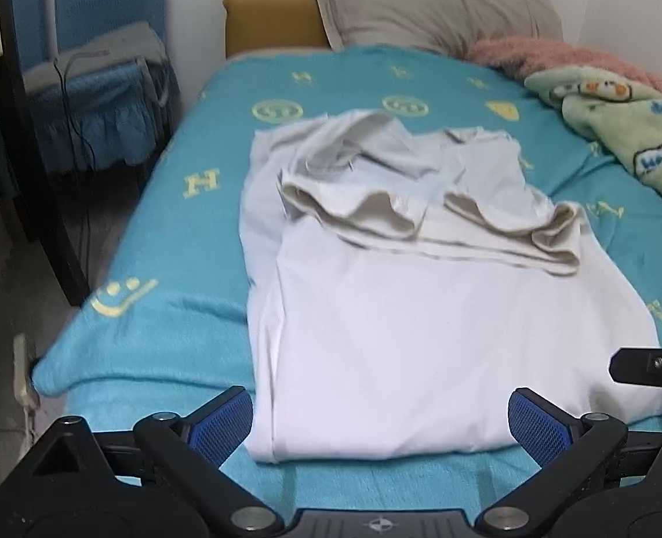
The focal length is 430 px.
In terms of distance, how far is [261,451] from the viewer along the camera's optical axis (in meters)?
0.21

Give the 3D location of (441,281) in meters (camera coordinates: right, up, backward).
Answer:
(0.082, -0.009, -0.313)

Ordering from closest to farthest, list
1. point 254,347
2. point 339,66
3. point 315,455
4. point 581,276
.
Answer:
point 315,455 → point 254,347 → point 581,276 → point 339,66

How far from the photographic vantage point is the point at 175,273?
0.34 meters

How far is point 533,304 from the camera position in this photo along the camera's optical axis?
0.946 ft

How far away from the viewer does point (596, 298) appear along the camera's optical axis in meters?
0.29

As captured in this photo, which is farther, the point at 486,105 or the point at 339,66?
the point at 339,66

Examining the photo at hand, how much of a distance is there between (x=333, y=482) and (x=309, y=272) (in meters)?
0.14

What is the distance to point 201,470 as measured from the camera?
0.07m

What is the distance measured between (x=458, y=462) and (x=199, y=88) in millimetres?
1273

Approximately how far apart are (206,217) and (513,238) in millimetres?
282

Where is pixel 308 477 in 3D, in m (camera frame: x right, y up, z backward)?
(-0.015, -0.114, -0.217)

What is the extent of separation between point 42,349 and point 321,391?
0.80 m

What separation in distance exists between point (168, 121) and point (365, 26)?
26.83 inches

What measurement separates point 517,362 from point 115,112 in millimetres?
930

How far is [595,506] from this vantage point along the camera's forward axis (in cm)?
5.2

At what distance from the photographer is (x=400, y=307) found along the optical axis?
0.984ft

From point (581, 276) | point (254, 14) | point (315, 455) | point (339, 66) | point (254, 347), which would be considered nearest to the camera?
point (315, 455)

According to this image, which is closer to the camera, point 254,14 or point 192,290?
point 192,290

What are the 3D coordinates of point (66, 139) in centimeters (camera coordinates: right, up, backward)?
(-61.4, 29.9, -82.3)

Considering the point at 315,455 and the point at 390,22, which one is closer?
the point at 315,455

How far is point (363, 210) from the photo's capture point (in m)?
0.32

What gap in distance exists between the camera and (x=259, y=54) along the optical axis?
888 mm
